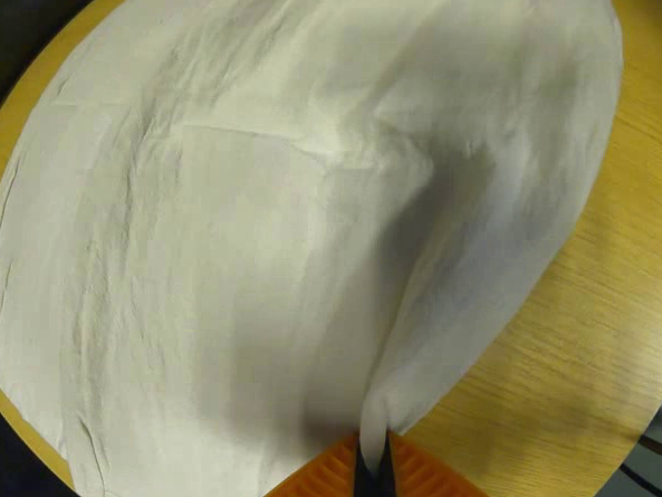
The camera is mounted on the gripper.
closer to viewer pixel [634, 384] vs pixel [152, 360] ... pixel [634, 384]
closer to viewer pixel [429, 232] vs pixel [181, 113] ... pixel [429, 232]
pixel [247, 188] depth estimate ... 15.3 centimetres
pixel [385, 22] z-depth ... 14.8 centimetres
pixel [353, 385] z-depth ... 13.7 centimetres
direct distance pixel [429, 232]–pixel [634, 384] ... 12.4 centimetres
